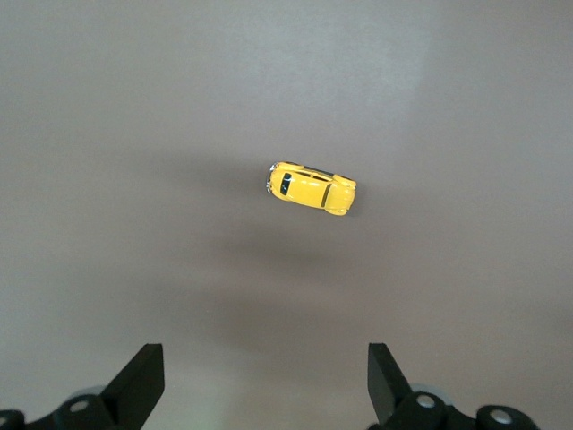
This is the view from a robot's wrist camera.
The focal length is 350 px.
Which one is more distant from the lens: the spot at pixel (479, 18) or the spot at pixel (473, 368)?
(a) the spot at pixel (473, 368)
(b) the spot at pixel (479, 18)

(a)

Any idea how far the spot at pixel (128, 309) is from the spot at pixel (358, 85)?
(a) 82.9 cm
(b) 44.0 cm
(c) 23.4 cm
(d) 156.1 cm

(b)

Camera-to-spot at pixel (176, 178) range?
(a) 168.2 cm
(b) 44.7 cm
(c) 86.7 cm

(b)

